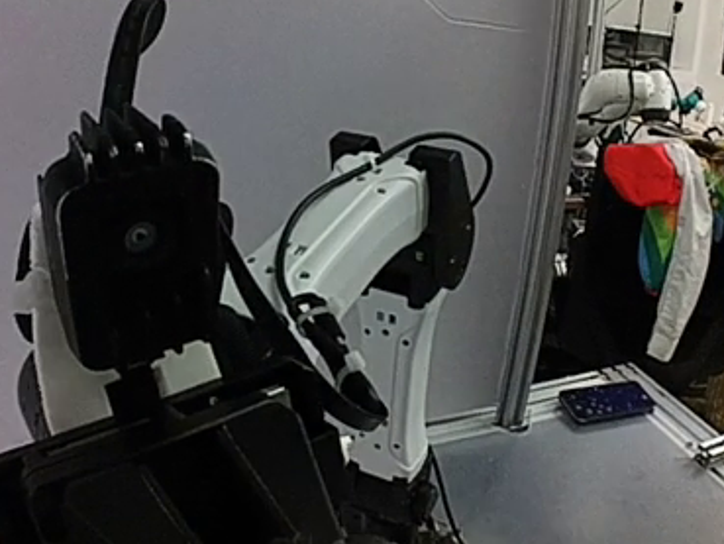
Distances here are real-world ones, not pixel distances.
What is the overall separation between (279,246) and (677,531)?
24.95 inches

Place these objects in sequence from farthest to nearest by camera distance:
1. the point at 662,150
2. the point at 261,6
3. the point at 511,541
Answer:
the point at 662,150 > the point at 511,541 > the point at 261,6

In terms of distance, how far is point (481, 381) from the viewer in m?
0.897

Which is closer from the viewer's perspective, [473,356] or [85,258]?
[85,258]

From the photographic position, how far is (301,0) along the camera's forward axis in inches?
23.98

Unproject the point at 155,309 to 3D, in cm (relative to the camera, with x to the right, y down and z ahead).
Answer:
(-4.4, 0.8, 13.9)

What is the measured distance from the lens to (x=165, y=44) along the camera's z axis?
58.4cm

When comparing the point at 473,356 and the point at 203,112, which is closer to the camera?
the point at 203,112

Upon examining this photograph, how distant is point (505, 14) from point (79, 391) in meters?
0.652

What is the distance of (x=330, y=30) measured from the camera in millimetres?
630

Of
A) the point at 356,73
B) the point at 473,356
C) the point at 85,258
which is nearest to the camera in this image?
the point at 85,258

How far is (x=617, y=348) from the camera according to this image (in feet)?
5.325

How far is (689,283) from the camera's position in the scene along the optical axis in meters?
1.389

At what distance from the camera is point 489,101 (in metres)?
0.720

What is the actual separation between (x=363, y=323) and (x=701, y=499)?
574 mm

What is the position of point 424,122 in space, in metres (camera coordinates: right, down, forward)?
(0.068, -0.160, 0.704)

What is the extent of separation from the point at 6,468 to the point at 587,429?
2.932 feet

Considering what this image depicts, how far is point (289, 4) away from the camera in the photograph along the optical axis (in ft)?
1.992

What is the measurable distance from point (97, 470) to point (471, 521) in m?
0.683

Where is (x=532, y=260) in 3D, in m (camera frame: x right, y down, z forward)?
(0.217, -0.014, 0.831)

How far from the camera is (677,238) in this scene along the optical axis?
4.529 feet

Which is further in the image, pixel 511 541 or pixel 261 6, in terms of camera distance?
pixel 511 541

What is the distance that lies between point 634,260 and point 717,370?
1.512 ft
